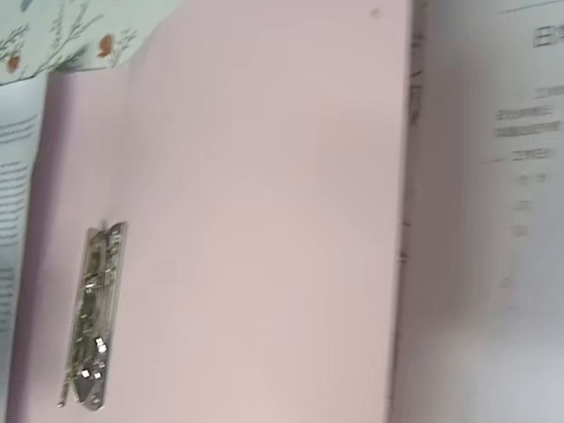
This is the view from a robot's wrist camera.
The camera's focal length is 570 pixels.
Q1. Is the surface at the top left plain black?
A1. No, it's pale with a floral pattern.

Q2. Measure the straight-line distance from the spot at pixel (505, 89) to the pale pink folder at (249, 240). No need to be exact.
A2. 0.12 m

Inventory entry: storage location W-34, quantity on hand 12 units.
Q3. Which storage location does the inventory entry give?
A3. The storage location given is W-34.

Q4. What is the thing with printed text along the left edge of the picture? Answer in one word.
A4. Paper

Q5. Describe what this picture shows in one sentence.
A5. An open pale pink folder with a metal clip lies on a floral-patterned surface, with printed papers to its left and right.

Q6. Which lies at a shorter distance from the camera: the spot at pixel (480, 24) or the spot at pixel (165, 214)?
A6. the spot at pixel (480, 24)

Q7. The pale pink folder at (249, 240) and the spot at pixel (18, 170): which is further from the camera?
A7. the spot at pixel (18, 170)

